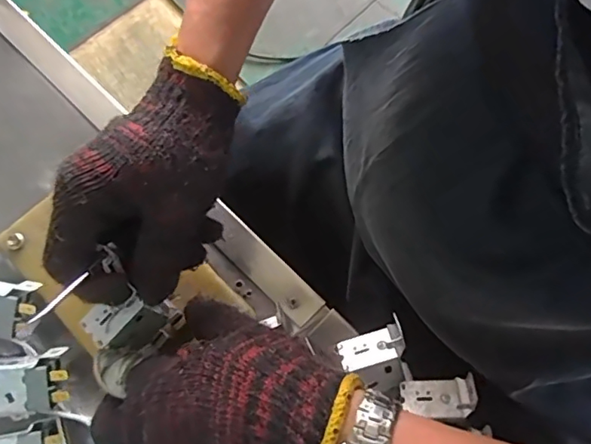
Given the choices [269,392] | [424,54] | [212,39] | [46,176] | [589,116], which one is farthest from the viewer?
[46,176]

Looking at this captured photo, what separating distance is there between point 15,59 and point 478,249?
392 millimetres

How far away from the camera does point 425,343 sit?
0.40 meters

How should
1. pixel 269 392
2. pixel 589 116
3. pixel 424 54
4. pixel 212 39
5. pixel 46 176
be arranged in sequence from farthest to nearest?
pixel 46 176 > pixel 424 54 > pixel 212 39 > pixel 269 392 > pixel 589 116

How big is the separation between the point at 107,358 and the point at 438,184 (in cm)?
21.3

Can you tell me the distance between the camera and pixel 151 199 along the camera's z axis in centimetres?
27.1

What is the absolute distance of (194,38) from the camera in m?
0.29

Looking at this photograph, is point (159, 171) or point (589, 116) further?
point (159, 171)

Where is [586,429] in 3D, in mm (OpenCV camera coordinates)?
(206, 146, 377)

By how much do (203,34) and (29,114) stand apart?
214 millimetres

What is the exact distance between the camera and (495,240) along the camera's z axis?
285 mm

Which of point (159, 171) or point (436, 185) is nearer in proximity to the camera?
point (159, 171)

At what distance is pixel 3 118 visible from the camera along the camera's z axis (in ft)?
1.40

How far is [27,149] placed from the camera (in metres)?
0.41

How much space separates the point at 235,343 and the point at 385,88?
19.2 centimetres

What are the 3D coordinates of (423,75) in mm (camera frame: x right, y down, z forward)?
(76, -87, 317)

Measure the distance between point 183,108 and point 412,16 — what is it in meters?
0.17

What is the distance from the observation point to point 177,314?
354 mm

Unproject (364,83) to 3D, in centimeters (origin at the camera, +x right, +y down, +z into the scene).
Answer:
(5.0, -10.0, 38.7)

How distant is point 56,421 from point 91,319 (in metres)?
0.09

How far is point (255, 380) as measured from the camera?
263 millimetres

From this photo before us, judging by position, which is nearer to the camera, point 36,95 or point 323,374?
point 323,374

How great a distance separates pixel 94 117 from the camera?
42.9 centimetres
